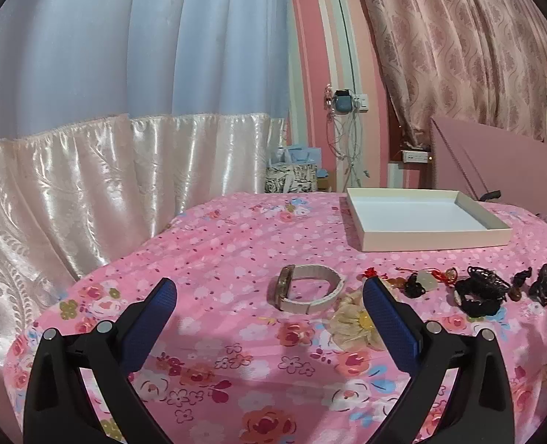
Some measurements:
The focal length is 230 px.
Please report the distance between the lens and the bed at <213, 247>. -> 34.0 cm
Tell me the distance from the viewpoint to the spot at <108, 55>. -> 20.1 cm
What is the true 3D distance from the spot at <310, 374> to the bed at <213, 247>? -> 24.0 cm
